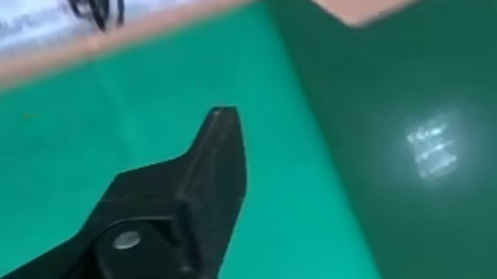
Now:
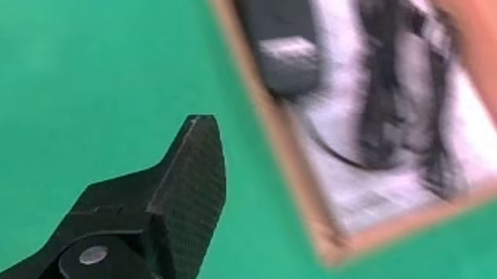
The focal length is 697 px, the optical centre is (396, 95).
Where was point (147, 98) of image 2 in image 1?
out of view
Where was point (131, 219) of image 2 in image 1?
on the gripper
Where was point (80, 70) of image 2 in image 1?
out of view
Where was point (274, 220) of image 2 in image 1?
out of view
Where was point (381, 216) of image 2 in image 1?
out of view
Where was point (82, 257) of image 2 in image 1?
on the gripper
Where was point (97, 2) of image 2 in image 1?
out of view
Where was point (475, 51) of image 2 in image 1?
out of view
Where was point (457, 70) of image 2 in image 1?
out of view
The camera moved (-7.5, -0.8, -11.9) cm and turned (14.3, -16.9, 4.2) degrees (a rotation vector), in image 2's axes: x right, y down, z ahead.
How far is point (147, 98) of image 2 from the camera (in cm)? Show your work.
In image 1: out of view, so can't triangulate
Depth ≈ 47.6 cm
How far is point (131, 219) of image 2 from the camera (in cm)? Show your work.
In image 1: it moves with the camera, so can't triangulate
Depth ≈ 10.8 cm
